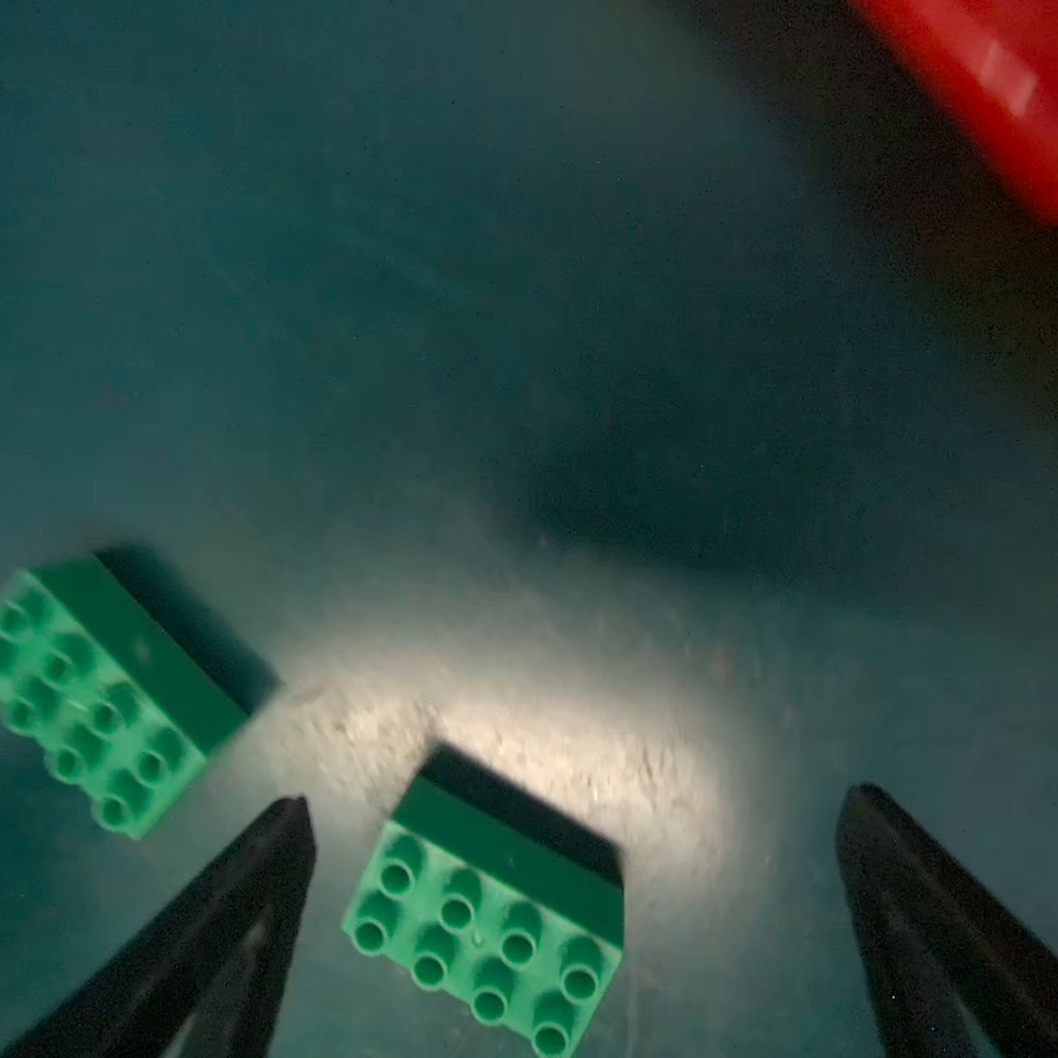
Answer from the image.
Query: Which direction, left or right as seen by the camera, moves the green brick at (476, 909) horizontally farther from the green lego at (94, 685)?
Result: Right
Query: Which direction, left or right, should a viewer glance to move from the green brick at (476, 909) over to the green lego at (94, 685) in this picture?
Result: Left
